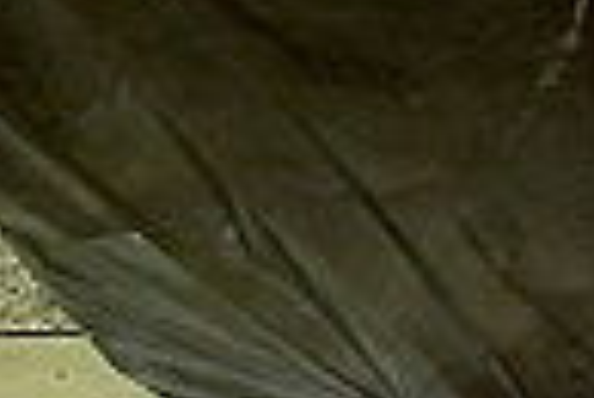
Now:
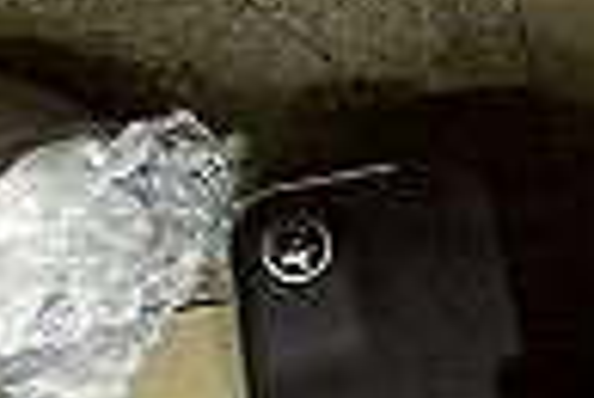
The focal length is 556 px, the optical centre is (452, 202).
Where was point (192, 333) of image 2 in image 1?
hidden
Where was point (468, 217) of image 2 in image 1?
out of view
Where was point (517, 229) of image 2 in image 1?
out of view
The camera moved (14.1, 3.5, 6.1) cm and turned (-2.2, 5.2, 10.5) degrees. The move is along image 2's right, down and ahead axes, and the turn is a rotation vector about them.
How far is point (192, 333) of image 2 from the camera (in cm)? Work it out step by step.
Match in image 1: hidden, so can't triangulate
Estimated depth ≈ 64.3 cm
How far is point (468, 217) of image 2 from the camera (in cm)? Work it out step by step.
Match in image 1: out of view, so can't triangulate
Estimated depth ≈ 49.3 cm
